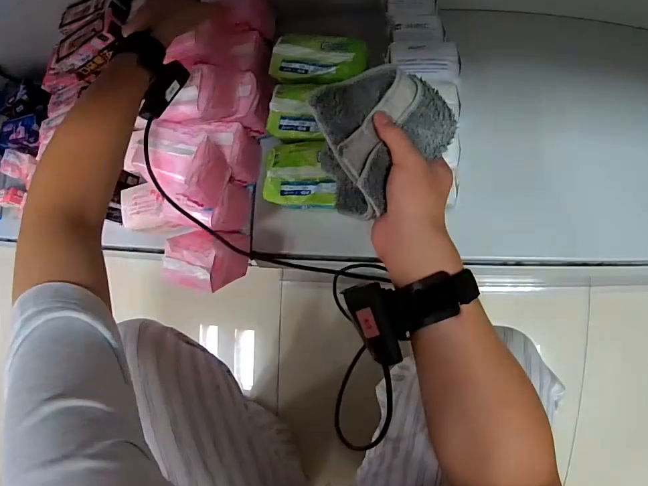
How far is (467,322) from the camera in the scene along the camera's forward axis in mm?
293

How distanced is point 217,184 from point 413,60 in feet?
1.018

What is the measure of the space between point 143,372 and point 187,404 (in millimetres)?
62

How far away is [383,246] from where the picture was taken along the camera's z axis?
34.0cm

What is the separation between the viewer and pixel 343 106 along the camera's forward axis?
0.359m

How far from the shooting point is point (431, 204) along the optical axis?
0.322 metres

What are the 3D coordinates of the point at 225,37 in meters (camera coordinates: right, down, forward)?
(-0.140, -0.287, 0.515)

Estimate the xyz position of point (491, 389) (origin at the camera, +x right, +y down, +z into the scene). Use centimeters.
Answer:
(12.0, 10.7, 26.7)

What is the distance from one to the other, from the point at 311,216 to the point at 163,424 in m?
0.349

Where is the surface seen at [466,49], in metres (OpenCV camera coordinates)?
(0.287, -0.393, 0.734)

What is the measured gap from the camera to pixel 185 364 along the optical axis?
1.483 feet

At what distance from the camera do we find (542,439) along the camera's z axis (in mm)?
261

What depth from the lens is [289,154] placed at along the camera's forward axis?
1.670 feet

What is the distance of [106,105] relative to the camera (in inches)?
12.43

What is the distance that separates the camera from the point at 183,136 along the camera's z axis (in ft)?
1.479
